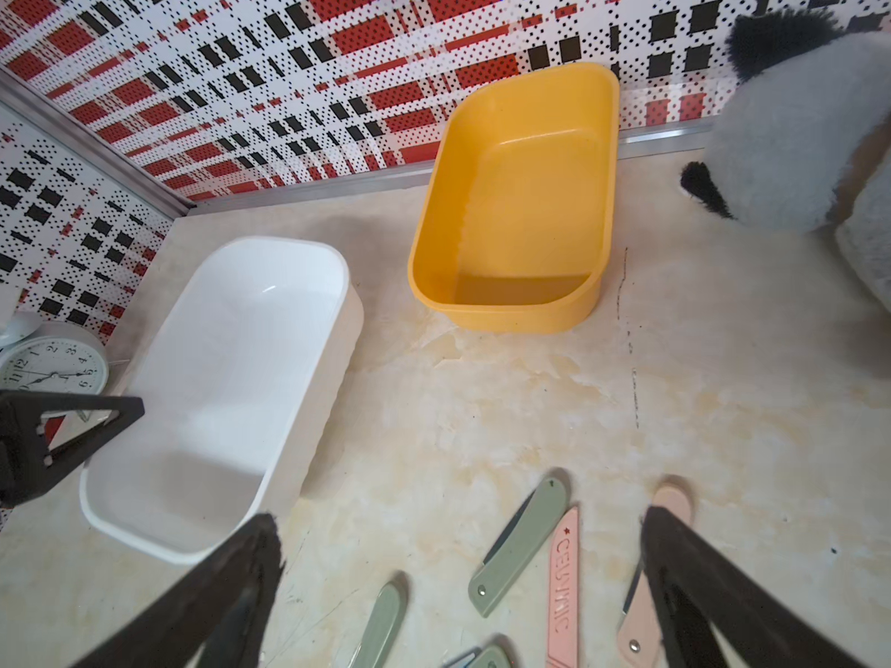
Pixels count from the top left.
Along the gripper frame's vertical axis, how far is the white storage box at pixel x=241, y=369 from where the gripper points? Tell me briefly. Move the gripper 116 mm down.
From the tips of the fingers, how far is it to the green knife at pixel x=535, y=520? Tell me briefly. Something like 194 mm.
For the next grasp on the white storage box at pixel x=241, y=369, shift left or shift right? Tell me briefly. Left for the white storage box.
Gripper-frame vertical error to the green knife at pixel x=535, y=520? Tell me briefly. Move 143 mm down.
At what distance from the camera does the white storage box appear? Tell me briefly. 381 mm from the camera.
